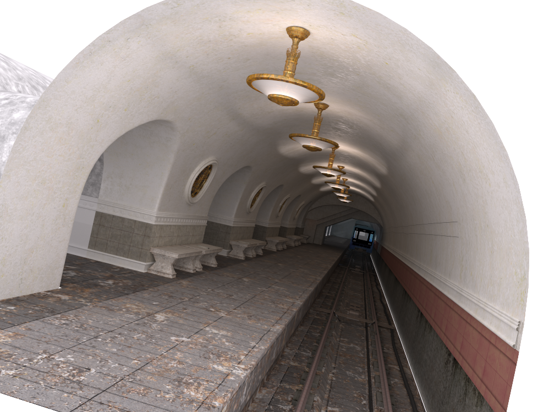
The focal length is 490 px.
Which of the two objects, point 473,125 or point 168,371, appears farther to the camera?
point 473,125

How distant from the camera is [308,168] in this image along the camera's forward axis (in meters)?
19.4

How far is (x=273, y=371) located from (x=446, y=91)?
564cm

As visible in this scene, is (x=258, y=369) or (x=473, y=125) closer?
(x=473, y=125)

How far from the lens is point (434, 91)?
5.54 m

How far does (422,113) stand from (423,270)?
568 centimetres

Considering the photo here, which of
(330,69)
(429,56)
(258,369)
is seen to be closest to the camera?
(429,56)

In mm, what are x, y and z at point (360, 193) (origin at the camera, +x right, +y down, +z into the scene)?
(5429, -762, 30797)

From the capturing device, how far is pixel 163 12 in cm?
541

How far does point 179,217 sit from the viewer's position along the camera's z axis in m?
10.9

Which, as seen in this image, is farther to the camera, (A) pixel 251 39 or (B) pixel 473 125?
(A) pixel 251 39

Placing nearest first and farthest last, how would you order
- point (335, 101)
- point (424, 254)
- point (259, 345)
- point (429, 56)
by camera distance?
point (429, 56) < point (259, 345) < point (335, 101) < point (424, 254)

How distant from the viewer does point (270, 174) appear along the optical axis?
55.3ft

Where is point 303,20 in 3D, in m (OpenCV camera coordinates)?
(0.34, -2.19, 5.77)

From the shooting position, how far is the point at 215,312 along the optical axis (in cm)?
759

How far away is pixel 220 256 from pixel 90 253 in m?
5.61

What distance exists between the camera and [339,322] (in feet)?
47.4

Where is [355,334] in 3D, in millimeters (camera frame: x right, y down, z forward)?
(2232, 3566, 13508)

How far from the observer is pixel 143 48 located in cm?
595

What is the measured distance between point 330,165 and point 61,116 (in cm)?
952

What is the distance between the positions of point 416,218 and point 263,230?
31.6 ft

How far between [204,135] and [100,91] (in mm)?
3705

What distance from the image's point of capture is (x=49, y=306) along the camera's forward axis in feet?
19.8
